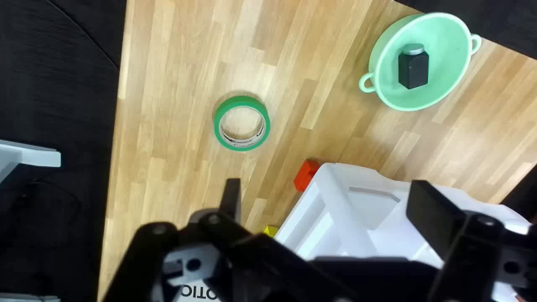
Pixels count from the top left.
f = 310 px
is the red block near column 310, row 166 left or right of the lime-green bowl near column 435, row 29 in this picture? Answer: left
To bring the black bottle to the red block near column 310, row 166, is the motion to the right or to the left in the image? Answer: left
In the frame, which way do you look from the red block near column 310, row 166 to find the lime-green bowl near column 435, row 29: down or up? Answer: up
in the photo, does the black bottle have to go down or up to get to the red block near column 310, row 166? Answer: down
